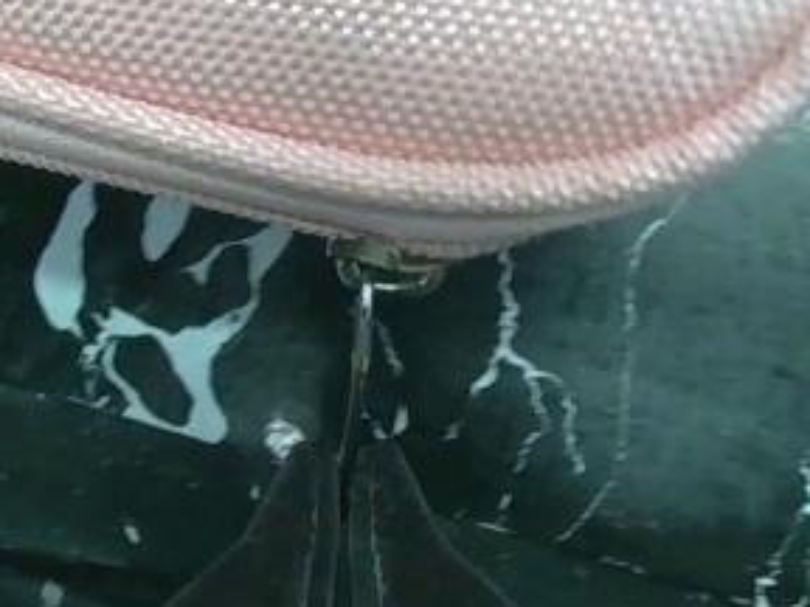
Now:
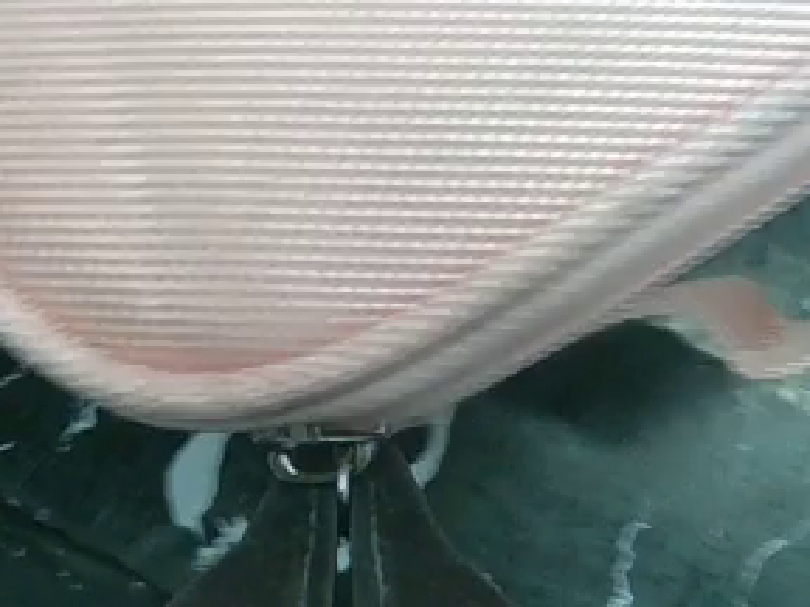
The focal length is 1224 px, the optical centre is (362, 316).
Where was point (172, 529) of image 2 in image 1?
[52, 333]
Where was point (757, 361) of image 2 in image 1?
hidden
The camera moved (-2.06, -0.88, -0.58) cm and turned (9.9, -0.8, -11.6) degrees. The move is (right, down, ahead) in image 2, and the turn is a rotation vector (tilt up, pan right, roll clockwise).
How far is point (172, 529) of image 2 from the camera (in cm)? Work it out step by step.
Same point in image 1: (52, 333)
Lens distortion: small
Corrected for the turn = (52, 333) rotated by (-9.9, 0.8, 11.6) degrees = (48, 483)
Shift in x = 48 - 172 = -124 px
Pixels from centre = 48 - 362 = -314 px
Depth = (focal length · move right - pixels from centre · move ahead) / shift = (1224 · (-2.06) - (-314) · (-0.58)) / (-124) = (-2521.44 - 182.12) / (-124) = -2703.56 / (-124) = 21.8 cm
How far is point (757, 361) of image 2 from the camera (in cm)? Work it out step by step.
Same point in image 1: hidden, so can't triangulate
Depth by eye ≈ 20.7 cm
